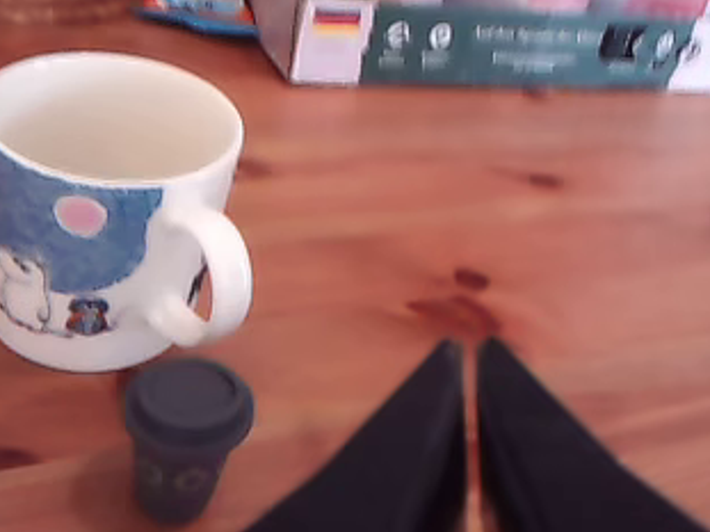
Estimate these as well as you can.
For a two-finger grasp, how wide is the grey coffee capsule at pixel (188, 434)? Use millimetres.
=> 31 millimetres
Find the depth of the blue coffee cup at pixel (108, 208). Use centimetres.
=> 30.5 centimetres
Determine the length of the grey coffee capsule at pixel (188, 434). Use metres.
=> 0.047 metres
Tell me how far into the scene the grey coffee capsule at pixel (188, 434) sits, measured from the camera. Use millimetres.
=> 281 millimetres
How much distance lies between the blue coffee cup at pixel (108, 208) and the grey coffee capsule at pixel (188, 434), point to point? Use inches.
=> 2.8 inches
